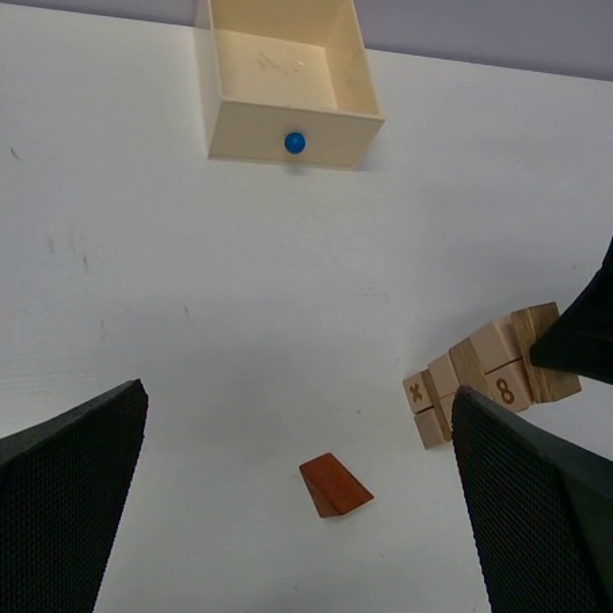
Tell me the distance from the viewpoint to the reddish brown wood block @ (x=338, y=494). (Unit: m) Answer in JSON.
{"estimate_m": 0.383}
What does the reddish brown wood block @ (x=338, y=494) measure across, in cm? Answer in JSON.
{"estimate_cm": 3.4}
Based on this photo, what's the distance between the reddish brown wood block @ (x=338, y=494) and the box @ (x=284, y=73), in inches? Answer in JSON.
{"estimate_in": 16.6}
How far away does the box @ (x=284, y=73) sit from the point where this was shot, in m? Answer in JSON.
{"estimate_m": 0.550}
